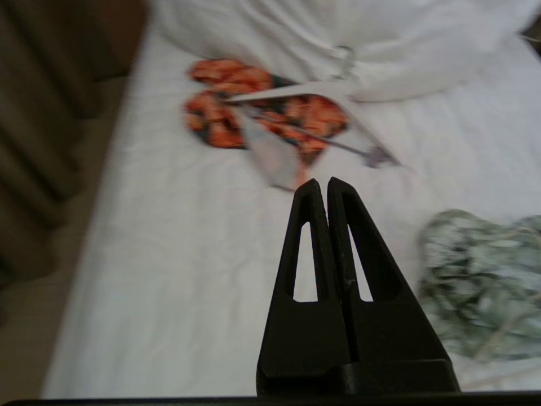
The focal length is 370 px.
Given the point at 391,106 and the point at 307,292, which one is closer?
the point at 307,292

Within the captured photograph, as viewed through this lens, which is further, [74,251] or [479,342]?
[74,251]

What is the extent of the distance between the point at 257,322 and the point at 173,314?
0.487 feet

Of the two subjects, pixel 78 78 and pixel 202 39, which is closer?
pixel 202 39

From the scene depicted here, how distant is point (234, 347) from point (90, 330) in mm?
252

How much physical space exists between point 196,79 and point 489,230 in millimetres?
795

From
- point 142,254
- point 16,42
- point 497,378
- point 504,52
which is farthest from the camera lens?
point 16,42

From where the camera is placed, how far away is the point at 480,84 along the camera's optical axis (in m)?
0.95

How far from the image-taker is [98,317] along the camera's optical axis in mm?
651

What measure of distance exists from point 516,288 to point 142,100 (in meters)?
0.94

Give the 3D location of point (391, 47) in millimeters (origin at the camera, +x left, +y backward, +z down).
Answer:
(-282, -838, -361)

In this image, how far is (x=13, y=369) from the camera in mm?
1206

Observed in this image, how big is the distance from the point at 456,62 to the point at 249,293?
2.443 ft

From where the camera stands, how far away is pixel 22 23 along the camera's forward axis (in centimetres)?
143.2

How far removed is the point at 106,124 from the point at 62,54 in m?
0.36

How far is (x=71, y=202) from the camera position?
61.75 inches

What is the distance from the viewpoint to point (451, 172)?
2.598ft

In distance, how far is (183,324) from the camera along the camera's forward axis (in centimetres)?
63.3

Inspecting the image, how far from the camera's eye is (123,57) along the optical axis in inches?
76.11

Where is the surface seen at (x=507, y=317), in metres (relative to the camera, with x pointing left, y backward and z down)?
(-0.380, -0.560, 0.183)

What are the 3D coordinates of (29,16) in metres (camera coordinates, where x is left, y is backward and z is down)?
(0.909, -1.433, -0.703)

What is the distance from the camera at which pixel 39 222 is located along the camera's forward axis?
1405mm

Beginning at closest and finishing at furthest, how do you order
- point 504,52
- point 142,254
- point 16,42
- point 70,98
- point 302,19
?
point 142,254
point 302,19
point 504,52
point 16,42
point 70,98
